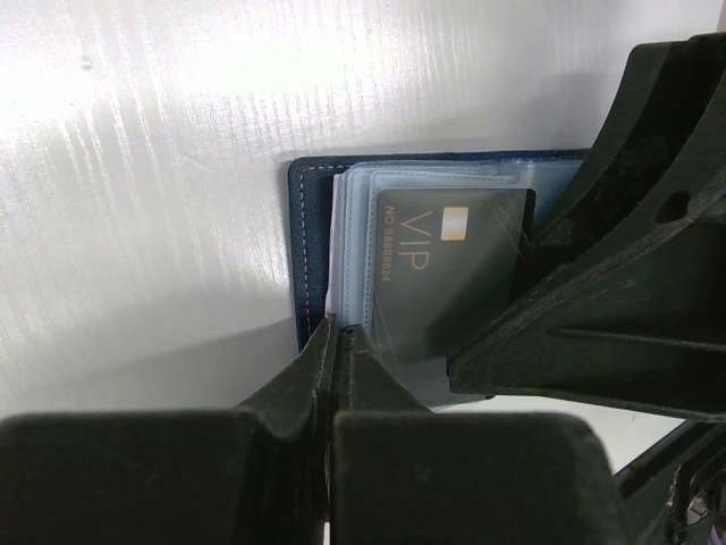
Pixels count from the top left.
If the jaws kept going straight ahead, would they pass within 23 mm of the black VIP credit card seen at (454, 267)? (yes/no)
No.
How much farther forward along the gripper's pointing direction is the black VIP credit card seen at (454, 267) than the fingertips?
16 mm.
